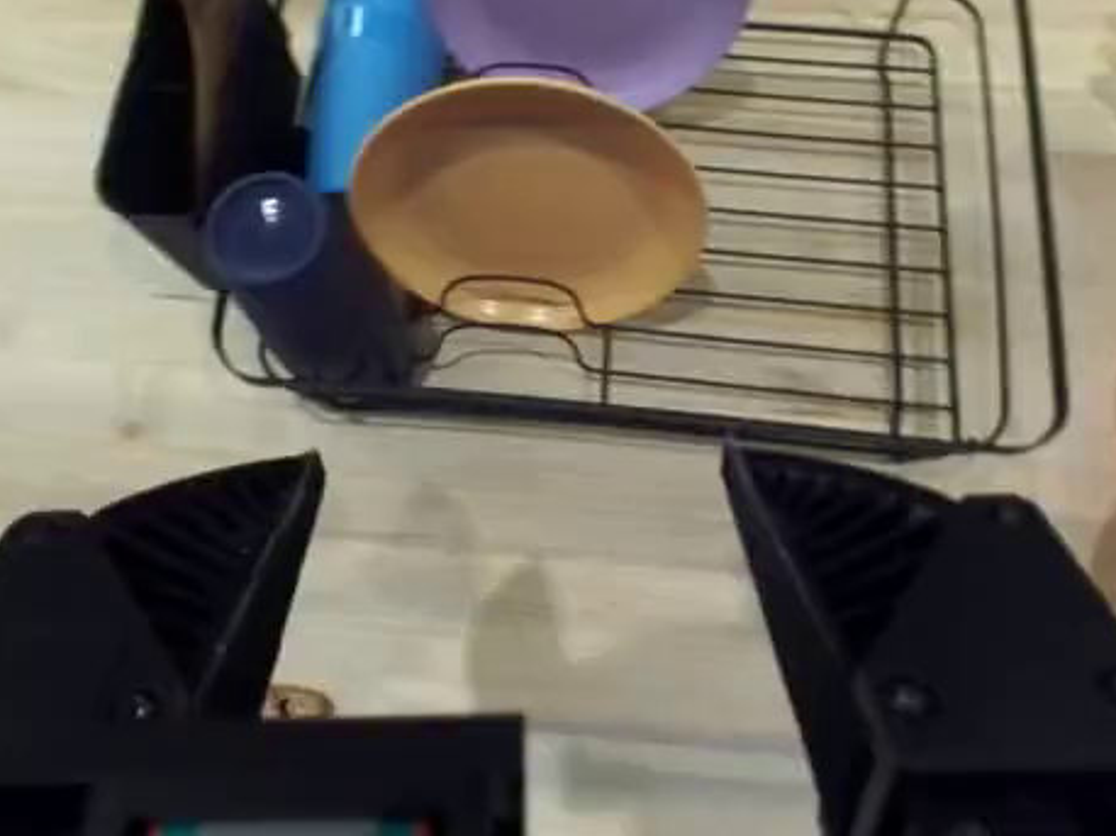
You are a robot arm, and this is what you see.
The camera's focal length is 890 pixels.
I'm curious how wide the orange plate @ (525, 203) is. Approximately 17.3 centimetres.
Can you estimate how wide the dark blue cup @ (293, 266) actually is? Approximately 5.8 centimetres.
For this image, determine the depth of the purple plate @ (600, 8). Approximately 49.5 centimetres.
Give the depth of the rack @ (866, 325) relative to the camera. Approximately 52.0 centimetres.
